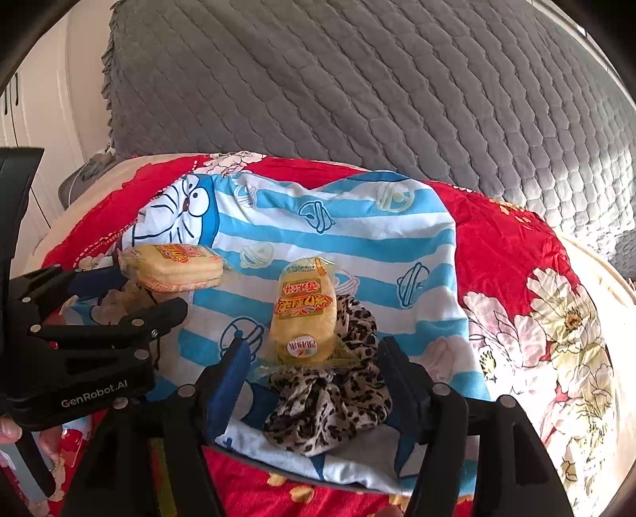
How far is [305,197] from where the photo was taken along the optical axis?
22.7cm

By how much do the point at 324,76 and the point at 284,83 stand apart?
0.245 ft

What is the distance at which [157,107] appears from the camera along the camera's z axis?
15.12 inches

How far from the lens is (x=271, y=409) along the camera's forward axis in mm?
138

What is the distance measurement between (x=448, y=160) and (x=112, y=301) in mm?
522

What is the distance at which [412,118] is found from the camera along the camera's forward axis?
33.9 cm

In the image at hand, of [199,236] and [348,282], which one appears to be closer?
[348,282]

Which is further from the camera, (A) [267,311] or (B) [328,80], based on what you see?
(B) [328,80]

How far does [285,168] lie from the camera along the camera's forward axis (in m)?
0.347

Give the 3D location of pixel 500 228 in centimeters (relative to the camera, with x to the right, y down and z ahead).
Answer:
(24.0, -6.5, 24.7)

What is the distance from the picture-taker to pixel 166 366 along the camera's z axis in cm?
15.4

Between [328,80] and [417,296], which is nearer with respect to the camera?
[417,296]

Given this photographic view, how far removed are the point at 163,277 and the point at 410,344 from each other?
17.4 cm

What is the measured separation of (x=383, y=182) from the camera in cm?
20.9

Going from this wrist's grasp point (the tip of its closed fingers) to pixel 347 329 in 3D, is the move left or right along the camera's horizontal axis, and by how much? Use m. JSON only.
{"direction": "right", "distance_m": 0.019}

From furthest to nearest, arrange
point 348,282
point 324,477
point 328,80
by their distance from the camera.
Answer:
point 328,80 → point 348,282 → point 324,477

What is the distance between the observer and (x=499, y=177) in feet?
1.143

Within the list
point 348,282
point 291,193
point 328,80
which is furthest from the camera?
point 328,80

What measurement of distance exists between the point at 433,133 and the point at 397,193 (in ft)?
0.886

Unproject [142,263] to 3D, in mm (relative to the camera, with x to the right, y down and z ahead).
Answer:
(-114, -10, 131)

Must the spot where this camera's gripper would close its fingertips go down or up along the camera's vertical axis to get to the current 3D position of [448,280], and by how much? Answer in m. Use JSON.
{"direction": "up", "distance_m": 0.035}

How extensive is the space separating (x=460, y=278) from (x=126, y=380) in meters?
0.263

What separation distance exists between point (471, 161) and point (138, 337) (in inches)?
20.55

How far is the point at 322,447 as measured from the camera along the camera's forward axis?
102 mm

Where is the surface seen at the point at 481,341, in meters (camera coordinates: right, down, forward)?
(0.136, 0.052, 0.161)

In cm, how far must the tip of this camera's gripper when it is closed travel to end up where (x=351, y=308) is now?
4.2

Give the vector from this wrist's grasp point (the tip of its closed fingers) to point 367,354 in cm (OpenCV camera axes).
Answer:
(3.0, 1.0, 1.1)
